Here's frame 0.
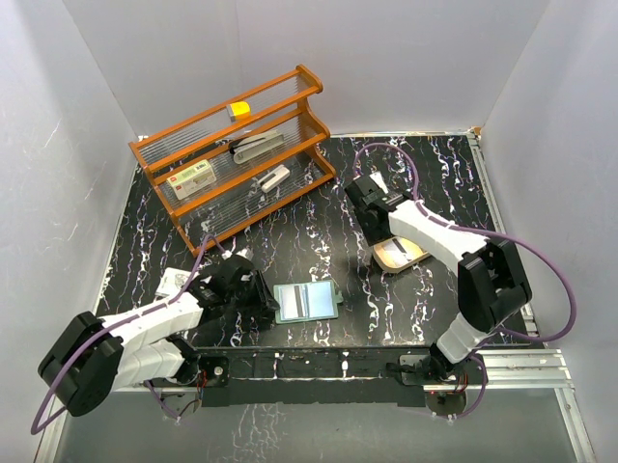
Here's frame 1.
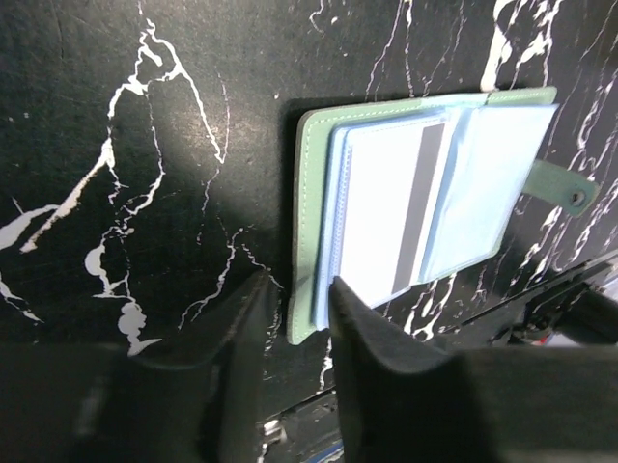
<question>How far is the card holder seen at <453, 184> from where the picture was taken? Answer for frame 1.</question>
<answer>7 inches</answer>
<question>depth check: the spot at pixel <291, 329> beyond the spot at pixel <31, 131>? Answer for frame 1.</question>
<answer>yes</answer>
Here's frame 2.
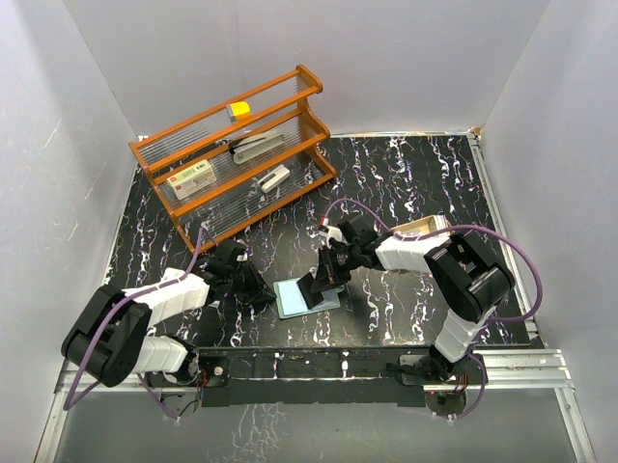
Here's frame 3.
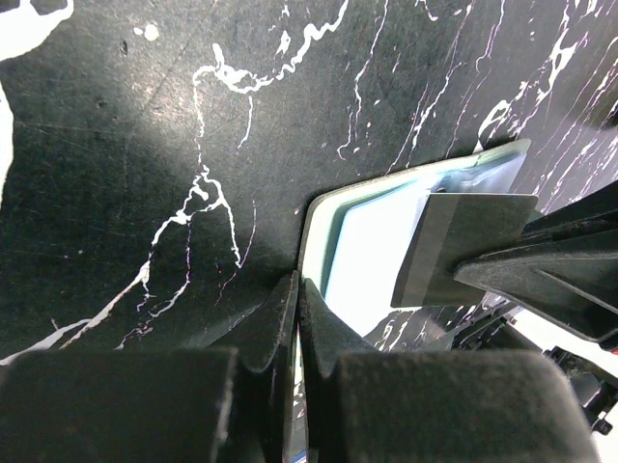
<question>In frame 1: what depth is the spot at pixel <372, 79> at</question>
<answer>5 inches</answer>
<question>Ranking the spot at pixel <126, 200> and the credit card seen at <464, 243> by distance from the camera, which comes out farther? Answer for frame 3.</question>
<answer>the credit card seen at <464, 243></answer>
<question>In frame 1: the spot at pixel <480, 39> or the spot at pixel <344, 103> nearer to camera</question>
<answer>the spot at pixel <344, 103></answer>
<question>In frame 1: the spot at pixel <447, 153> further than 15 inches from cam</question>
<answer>no</answer>
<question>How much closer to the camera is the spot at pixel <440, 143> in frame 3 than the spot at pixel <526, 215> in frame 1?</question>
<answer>4 inches</answer>
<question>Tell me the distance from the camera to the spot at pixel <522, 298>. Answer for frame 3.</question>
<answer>8 inches</answer>
